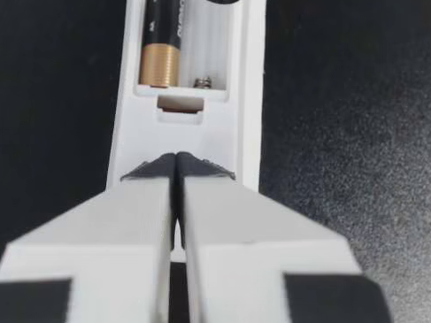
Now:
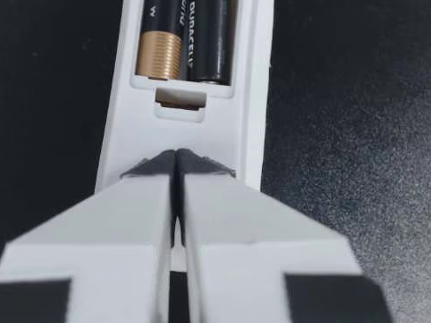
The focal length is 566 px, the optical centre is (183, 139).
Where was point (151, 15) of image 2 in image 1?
[151, 30]
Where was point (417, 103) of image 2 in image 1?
[402, 101]
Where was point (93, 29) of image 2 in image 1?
[99, 45]
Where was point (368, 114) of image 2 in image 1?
[357, 113]
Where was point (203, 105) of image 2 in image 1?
[202, 109]
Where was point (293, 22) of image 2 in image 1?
[283, 31]
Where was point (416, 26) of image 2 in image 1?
[398, 30]
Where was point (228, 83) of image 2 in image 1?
[224, 88]
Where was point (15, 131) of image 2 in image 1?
[31, 140]
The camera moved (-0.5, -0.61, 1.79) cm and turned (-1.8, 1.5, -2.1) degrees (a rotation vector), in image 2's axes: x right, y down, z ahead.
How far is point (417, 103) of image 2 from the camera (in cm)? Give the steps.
Match in image 1: (402, 101)
Lens distortion: small
With the camera's turn undone = (402, 101) rotated by (1.8, -1.5, 2.1) degrees = (387, 91)
Parallax in x = 387 − 417 = -30 px
Pixels from centre = 387 − 183 = 204 px
Depth = (focal length × move right − pixels from centre × move ahead) / parallax = (566 × (-0.5) − 204 × 1.79) / (-30) = (-283 − 365.16) / (-30) = -648.16 / (-30) = 21.6 cm
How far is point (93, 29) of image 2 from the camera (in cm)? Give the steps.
Match in image 1: (99, 45)
Lens distortion: small
With the camera's turn undone = (99, 45) rotated by (1.8, -1.5, 2.1) degrees = (87, 23)
Parallax in x = 87 − 93 = -6 px, too small to triangulate
Estimated depth ≈ 22.3 cm
